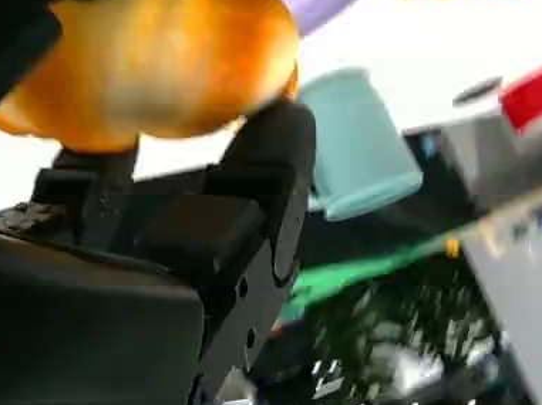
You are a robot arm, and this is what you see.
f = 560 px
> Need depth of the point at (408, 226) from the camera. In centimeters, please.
97.2 cm
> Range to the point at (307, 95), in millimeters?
431 mm
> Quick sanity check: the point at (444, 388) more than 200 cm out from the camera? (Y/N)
Y
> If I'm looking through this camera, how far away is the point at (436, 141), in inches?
44.0 in
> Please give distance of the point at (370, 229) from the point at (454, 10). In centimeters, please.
58.3 cm
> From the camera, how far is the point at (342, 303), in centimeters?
432.5 cm
